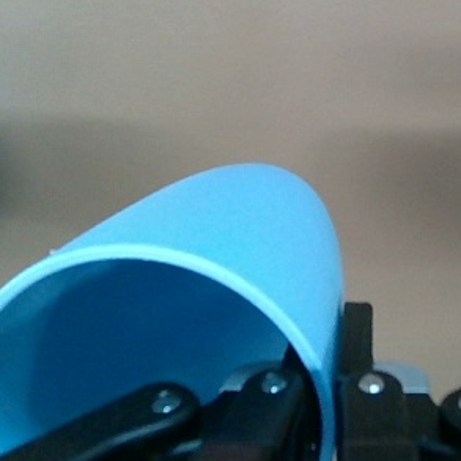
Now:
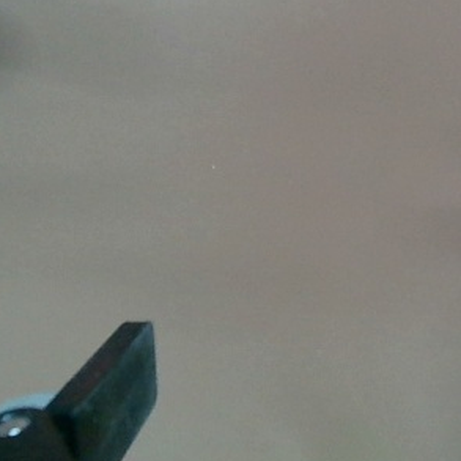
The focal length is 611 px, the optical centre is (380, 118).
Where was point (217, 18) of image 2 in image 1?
[371, 145]
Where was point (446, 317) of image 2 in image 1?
out of view
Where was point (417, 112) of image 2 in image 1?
out of view
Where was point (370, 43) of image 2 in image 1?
out of view
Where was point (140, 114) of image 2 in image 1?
hidden
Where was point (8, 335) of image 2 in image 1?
out of view
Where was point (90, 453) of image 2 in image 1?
on the gripper
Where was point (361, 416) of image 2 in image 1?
out of view
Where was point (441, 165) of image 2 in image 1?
out of view
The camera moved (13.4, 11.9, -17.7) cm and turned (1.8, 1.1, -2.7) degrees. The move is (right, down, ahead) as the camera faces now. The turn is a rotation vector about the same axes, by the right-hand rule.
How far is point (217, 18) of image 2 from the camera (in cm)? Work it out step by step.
Same point in image 1: (371, 145)
Lens distortion: small
With the camera's turn undone = (371, 145) rotated by (-1.8, -1.1, 2.7) degrees = (358, 164)
Shift in y = 164 − 18 = 146 px
Pixels from centre = 164 − 118 = 46 px
Depth = (focal length × move down − pixels from centre × move ahead) / shift = (611 × 11.9 − 46 × (-17.7)) / 146 = (7270.9 − (-814.2)) / 146 = 8085.1 / 146 = 55.4 cm
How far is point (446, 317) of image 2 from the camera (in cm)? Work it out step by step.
Same point in image 1: out of view, so can't triangulate
Depth ≈ 61.8 cm
